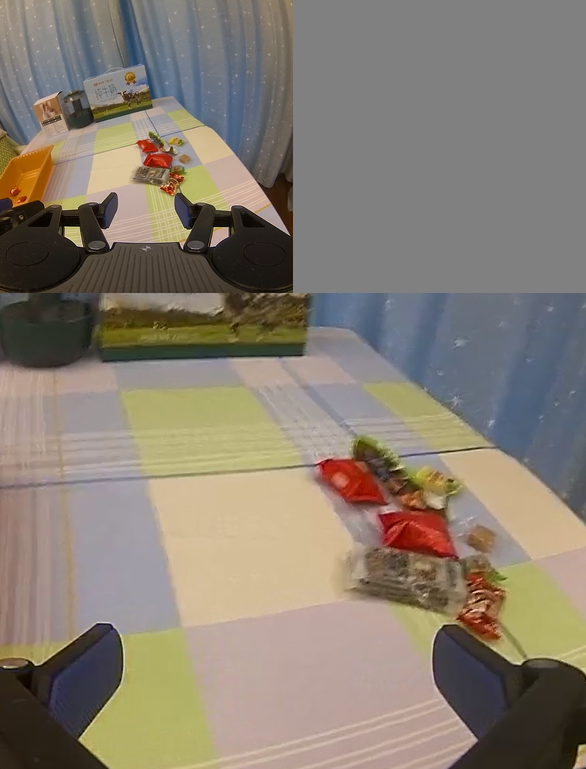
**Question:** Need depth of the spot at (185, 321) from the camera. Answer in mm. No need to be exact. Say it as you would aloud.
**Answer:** six hundred eighty-two millimetres

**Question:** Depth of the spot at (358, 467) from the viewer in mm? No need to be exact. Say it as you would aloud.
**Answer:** five hundred eight millimetres

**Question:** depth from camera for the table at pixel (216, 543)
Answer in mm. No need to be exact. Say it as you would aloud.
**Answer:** four hundred thirty-seven millimetres

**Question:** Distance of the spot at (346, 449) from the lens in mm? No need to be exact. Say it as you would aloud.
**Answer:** five hundred seventy-three millimetres

